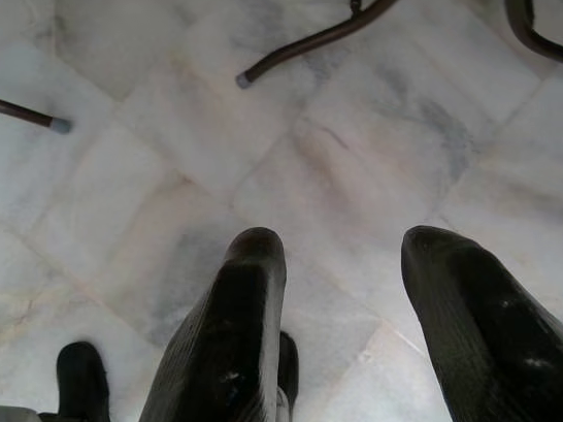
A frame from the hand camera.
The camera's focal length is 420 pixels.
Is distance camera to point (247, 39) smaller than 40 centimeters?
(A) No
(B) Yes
A
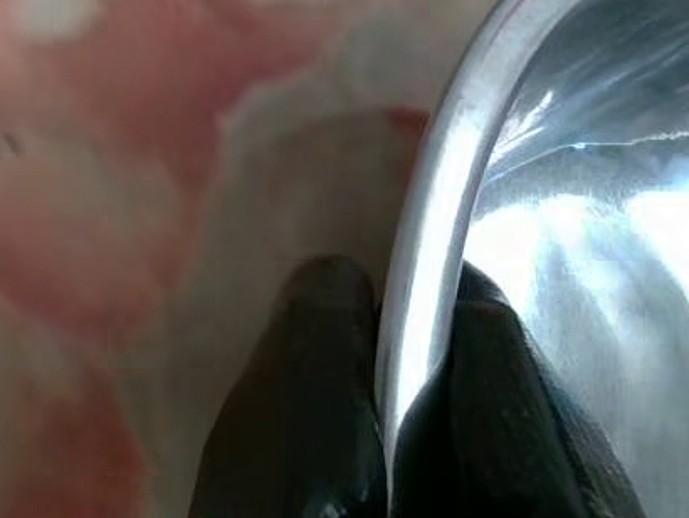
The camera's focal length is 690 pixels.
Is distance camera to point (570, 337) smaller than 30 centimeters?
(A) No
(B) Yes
B
